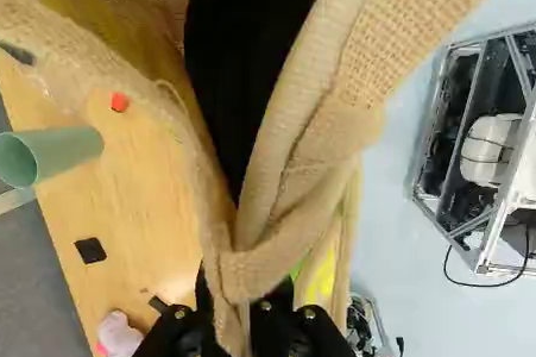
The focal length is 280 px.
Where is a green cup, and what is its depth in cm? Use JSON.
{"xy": [44, 152], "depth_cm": 44.9}
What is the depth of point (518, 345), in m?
1.290
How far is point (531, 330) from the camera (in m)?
1.249
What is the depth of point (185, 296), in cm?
68.3
